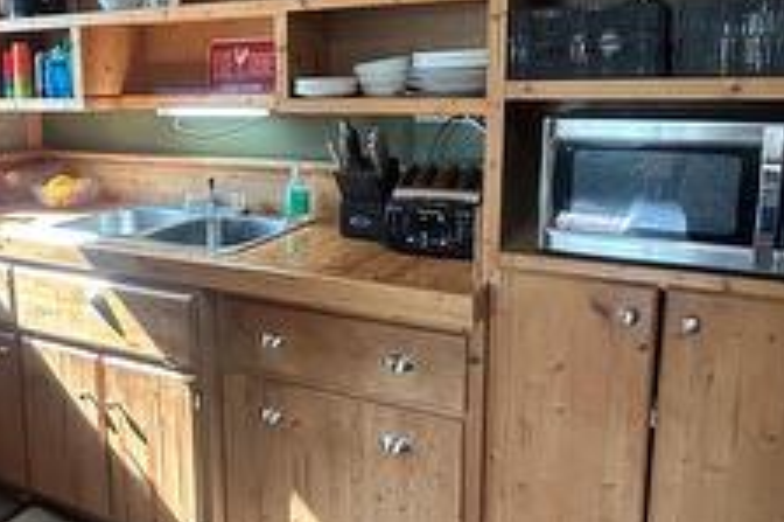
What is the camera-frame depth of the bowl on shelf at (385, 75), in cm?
195.8
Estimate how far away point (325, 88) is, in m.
2.021
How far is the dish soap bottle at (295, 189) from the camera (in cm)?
238.7
